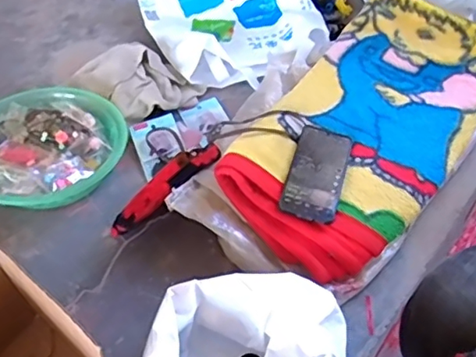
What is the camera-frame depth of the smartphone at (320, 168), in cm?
78.8
